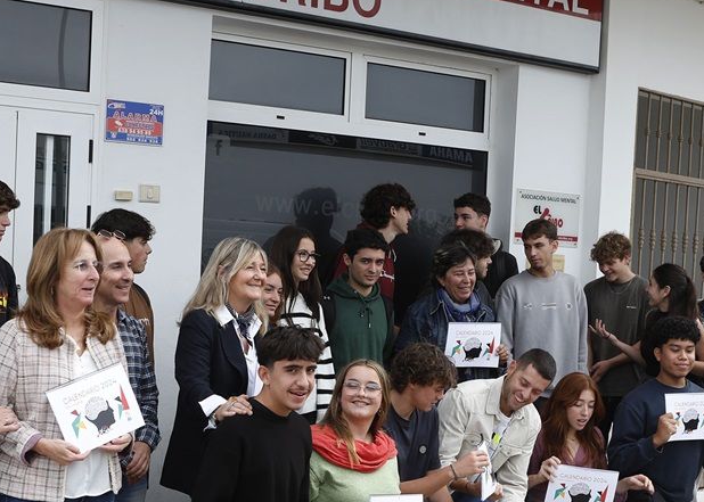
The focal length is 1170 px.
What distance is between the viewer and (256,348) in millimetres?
5001

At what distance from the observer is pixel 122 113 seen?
6216 mm

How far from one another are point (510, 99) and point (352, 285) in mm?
2582

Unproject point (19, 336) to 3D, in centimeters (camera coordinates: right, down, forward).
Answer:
(-109, 28, 382)

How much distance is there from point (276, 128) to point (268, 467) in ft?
10.7

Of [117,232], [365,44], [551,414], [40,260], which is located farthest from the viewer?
[365,44]

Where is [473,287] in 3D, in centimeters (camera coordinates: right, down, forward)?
(65, 20, 621)

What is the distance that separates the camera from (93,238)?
156 inches

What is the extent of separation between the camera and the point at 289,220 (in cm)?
706

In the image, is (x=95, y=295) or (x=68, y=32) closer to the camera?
(x=95, y=295)

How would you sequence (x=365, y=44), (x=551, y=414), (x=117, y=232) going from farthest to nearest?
(x=365, y=44) > (x=551, y=414) > (x=117, y=232)

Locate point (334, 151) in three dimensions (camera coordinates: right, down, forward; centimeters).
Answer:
(-11, -61, 728)

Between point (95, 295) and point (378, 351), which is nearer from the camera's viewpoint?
point (95, 295)

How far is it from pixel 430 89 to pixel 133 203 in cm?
241

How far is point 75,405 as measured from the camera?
12.3 feet

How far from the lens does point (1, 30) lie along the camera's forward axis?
19.5 ft

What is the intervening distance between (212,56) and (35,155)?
127cm

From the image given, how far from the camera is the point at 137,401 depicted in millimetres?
4278

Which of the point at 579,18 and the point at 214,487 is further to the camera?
the point at 579,18

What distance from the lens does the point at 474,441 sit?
17.7ft

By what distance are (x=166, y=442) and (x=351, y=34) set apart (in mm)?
2678

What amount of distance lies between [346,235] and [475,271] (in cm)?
88

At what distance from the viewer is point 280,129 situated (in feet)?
23.0
